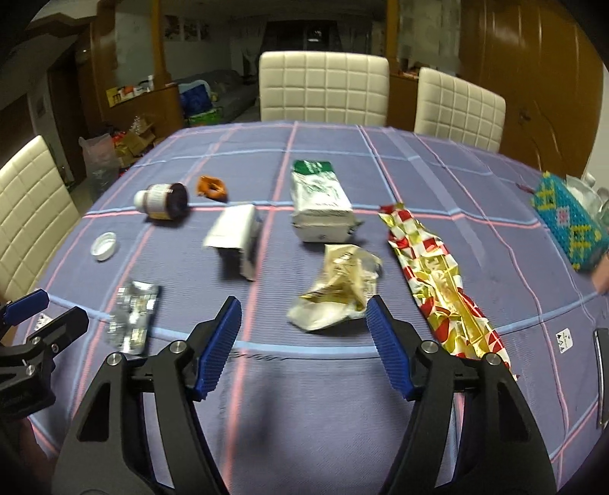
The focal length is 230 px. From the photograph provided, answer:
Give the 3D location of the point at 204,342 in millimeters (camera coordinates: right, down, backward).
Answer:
(-36, 36, -75)

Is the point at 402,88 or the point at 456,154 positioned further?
the point at 402,88

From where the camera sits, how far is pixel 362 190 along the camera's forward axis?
0.303m

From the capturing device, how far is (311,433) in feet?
0.370

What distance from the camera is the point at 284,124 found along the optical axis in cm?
52.1

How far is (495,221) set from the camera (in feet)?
0.873

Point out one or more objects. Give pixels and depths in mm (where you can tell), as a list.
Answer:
- crumpled gold-white wrapper (339, 293): 160 mm
- beaded teal tissue box (567, 225)
- long red-gold wrapper (438, 274): 189 mm

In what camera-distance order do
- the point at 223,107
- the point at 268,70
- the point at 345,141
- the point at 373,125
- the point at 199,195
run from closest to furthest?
1. the point at 199,195
2. the point at 345,141
3. the point at 268,70
4. the point at 373,125
5. the point at 223,107

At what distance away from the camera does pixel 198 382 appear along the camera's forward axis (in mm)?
58

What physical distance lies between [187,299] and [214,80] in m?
4.771

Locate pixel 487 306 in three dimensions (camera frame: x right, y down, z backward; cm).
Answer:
(17.9, 6.1, -17.2)

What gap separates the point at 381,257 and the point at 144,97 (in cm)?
256.5

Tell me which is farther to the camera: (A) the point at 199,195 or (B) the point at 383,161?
(B) the point at 383,161

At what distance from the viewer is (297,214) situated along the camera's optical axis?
203 millimetres

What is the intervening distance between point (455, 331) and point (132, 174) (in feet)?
1.832

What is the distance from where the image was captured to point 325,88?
0.598 m

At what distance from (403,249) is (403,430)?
15.3 cm

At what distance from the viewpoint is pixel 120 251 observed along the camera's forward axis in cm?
22.0
